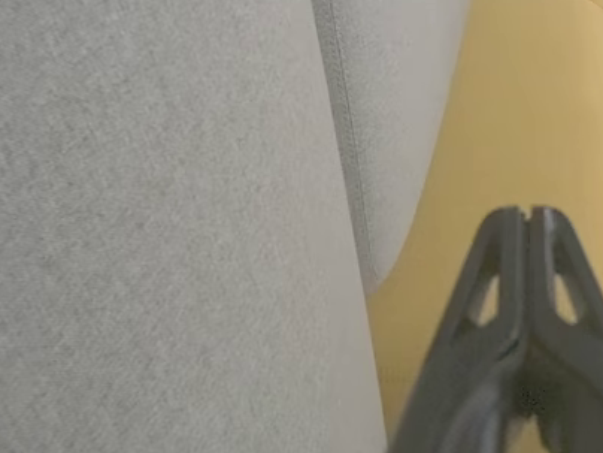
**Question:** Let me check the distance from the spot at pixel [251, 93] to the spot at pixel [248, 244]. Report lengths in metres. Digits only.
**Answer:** 0.062

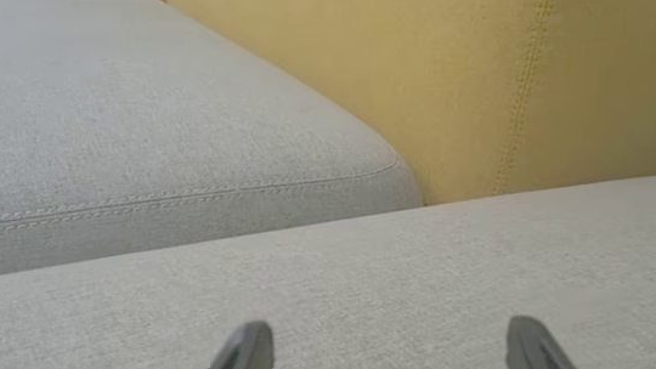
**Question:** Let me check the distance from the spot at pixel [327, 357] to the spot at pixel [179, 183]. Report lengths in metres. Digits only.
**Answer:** 0.281

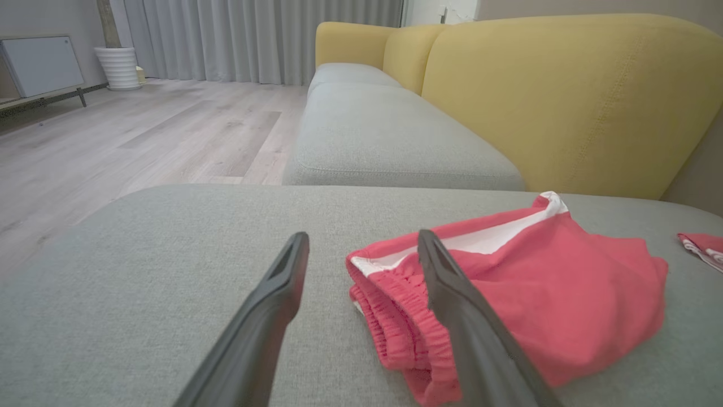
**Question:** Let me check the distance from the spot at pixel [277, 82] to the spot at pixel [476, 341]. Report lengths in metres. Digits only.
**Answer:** 3.889

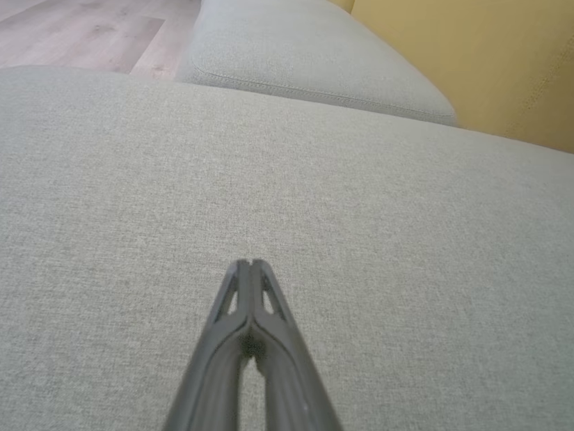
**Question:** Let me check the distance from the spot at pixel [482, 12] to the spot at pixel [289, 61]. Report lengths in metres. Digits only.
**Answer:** 0.444

